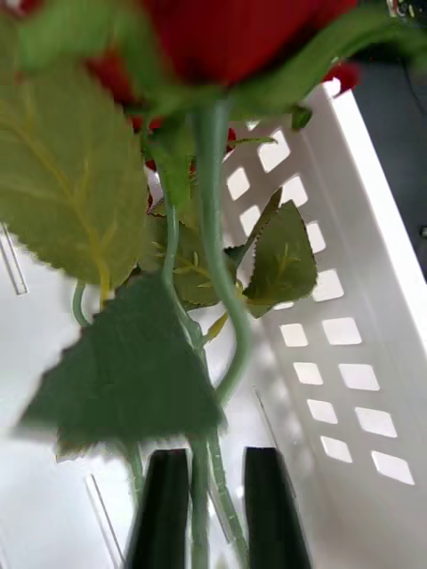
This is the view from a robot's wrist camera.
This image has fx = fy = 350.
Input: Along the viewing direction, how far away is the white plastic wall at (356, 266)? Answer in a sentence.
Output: The distance between the camera and the white plastic wall at (356, 266) comes out to 16.4 cm.
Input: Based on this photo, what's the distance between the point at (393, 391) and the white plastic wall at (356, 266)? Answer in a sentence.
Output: The real-world distance between the point at (393, 391) and the white plastic wall at (356, 266) is approximately 6.4 cm.
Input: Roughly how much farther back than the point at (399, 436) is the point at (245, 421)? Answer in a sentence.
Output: From the viewpoint, the point at (245, 421) is farther than the point at (399, 436) by approximately 4.0 cm.
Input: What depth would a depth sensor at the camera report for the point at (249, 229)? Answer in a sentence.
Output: The point at (249, 229) is at a depth of 22.3 cm.
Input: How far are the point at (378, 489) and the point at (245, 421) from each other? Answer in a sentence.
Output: The distance separating the point at (378, 489) and the point at (245, 421) is roughly 8.2 cm.
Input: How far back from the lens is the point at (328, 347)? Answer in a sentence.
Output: The distance between the camera and the point at (328, 347) comes out to 19.7 cm.
